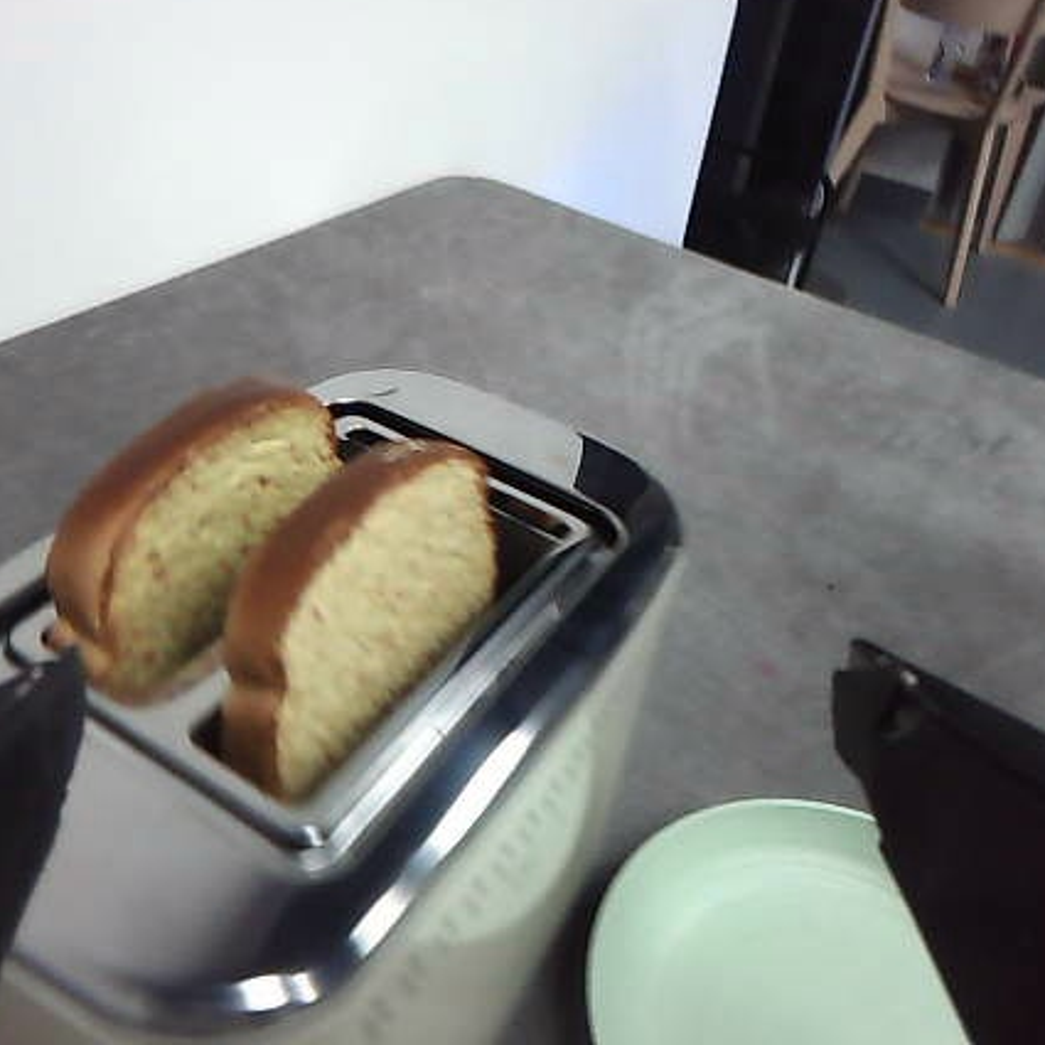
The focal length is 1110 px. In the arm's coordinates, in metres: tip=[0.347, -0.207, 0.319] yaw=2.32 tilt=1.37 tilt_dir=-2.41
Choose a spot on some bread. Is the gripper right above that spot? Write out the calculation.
Bread: pixel (374, 576)
Where the gripper would land: below the picture
Error right in the picture ≈ -0.017 m
Error up in the picture ≈ 0.136 m
Picture right, in the arm's axes = (cos(yaw), sin(yaw)) = (cos(2.32), sin(2.32)) = (-0.681, 0.732)
Picture up, in the arm's axes = (-sin(yaw), cos(yaw)) = (-0.732, -0.681)
Move = error right × picture right + error up × picture up = -0.017 × (-0.681, 0.732) + 0.136 × (-0.732, -0.681) = (-0.088, -0.105) m
New position = tip + move = (0.347, -0.207) + (-0.088, -0.105) = (0.259, -0.312) m
Distance to move = √((-0.088)² + (-0.105)²) = 0.137 m
Lined up (within 0.02 m)? 0.137 ≥ 0.02, so no
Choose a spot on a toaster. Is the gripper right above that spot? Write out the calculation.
Toaster: pixel (389, 908)
Where the gripper would land: below the picture
Error right in the picture ≈ -0.008 m
Error up in the picture ≈ 0.061 m
Picture right, in the arm's axes = (cos(yaw), sin(yaw)) = (cos(2.32), sin(2.32)) = (-0.681, 0.732)
Picture up, in the arm's axes = (-sin(yaw), cos(yaw)) = (-0.732, -0.681)
Move = error right × picture right + error up × picture up = -0.008 × (-0.681, 0.732) + 0.061 × (-0.732, -0.681) = (-0.039, -0.047) m
New position = tip + move = (0.347, -0.207) + (-0.039, -0.047) = (0.308, -0.254) m
Distance to move = √((-0.039)² + (-0.047)²) = 0.061 m
Lined up (within 0.02 m)? 0.061 ≥ 0.02, so no
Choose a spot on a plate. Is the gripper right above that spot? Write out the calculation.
Plate: pixel (756, 923)
Where the gripper would land: below the picture
Error right in the picture ≈ 0.142 m
Error up in the picture ≈ 0.189 m
Picture right, in the arm's axes = (cos(yaw), sin(yaw)) = (cos(2.32), sin(2.32)) = (-0.681, 0.732)
Picture up, in the arm's axes = (-sin(yaw), cos(yaw)) = (-0.732, -0.681)
Move = error right × picture right + error up × picture up = 0.142 × (-0.681, 0.732) + 0.189 × (-0.732, -0.681) = (-0.235, -0.025) m
New position = tip + move = (0.347, -0.207) + (-0.235, -0.025) = (0.112, -0.232) m
Distance to move = √((-0.235)² + (-0.025)²) = 0.236 m
Lined up (within 0.02 m)? 0.236 ≥ 0.02, so no
